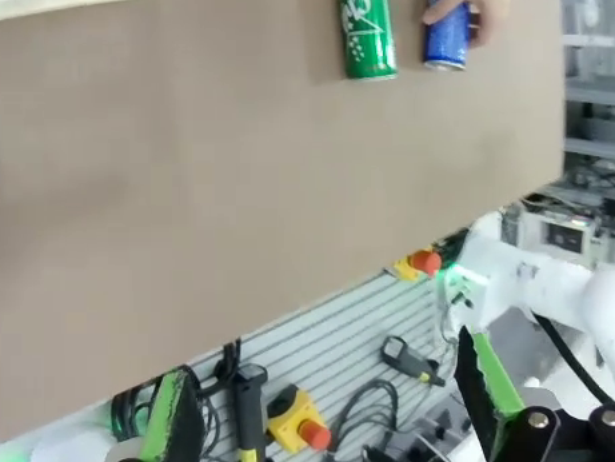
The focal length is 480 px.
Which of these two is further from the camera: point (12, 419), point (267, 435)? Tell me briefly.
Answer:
Point (267, 435), by depth.
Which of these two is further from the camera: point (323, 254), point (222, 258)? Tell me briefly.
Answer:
Point (323, 254), by depth.
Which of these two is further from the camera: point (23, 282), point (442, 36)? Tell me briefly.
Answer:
Point (442, 36), by depth.
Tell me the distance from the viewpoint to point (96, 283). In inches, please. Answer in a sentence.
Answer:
It's 15.3 in away.
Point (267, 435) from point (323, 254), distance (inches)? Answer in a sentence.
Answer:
They're about 13.3 in apart.
